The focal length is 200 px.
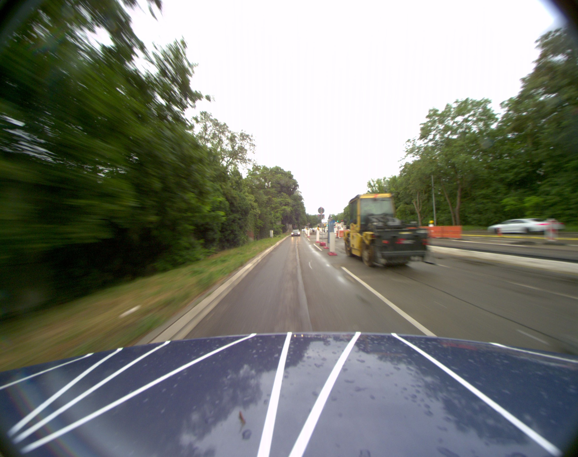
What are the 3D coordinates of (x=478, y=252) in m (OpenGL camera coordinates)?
(9.42, -1.10, -10.13)

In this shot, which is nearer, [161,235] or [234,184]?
[161,235]

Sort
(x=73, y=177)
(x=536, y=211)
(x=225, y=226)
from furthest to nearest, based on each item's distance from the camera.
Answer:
(x=536, y=211)
(x=225, y=226)
(x=73, y=177)

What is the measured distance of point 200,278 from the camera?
6.59 m

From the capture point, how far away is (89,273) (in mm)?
7093

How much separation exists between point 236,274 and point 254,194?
29992mm

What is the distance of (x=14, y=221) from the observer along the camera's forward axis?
2.43 meters

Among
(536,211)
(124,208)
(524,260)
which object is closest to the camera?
(124,208)

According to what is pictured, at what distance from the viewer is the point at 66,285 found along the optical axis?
6508mm

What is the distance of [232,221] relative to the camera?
53.0 feet

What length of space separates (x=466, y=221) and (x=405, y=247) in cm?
3451

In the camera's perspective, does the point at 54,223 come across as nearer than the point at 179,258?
Yes

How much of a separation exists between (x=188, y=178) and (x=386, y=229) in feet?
23.7

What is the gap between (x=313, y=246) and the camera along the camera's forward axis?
17.6m

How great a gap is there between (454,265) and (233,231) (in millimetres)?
13928

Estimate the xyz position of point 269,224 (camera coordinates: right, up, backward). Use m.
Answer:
(-3.21, 0.97, -31.04)

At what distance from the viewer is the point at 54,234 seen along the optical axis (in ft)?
12.4

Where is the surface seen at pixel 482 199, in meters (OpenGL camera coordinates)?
(24.56, 4.03, -25.94)

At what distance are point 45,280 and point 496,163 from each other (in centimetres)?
3828

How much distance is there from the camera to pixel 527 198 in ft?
70.3

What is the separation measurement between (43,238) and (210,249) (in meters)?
10.6

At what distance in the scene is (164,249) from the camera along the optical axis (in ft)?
35.9
